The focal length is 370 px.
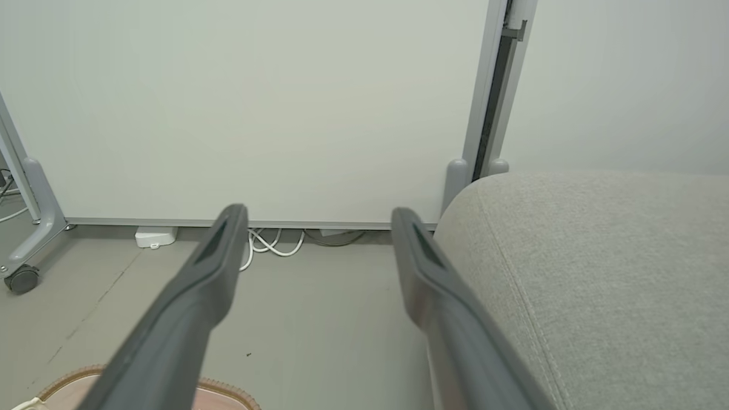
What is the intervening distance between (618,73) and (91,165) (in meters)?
1.07

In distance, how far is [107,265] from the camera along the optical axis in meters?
0.79

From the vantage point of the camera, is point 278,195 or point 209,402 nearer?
point 209,402

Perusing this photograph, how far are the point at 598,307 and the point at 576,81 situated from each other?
0.54 m

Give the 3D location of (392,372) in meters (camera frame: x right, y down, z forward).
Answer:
(0.045, 0.279, 0.616)

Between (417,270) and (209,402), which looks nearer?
(417,270)

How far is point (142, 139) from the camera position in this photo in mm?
711

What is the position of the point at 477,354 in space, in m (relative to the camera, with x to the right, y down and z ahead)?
(0.020, 0.026, 0.066)

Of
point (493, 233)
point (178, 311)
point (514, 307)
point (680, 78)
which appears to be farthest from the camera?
point (680, 78)

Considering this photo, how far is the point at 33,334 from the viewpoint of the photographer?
2.025 ft

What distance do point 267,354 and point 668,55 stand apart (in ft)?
2.86

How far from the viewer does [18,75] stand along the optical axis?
0.62 m

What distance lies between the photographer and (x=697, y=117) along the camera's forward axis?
0.72 m

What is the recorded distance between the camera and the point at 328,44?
0.63 metres

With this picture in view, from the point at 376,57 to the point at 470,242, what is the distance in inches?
15.59

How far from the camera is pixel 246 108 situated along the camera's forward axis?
2.247 ft

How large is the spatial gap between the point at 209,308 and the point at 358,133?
2.187 feet

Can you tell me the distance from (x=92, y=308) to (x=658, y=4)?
3.836 feet

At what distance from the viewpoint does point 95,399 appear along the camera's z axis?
0.05 meters

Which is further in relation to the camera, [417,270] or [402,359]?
[402,359]

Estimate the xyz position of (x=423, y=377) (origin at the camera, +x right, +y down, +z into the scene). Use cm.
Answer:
(9.5, 28.4, 61.1)

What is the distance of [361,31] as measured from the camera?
2.039ft

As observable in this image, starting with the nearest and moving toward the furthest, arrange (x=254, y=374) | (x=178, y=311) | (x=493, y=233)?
1. (x=178, y=311)
2. (x=493, y=233)
3. (x=254, y=374)
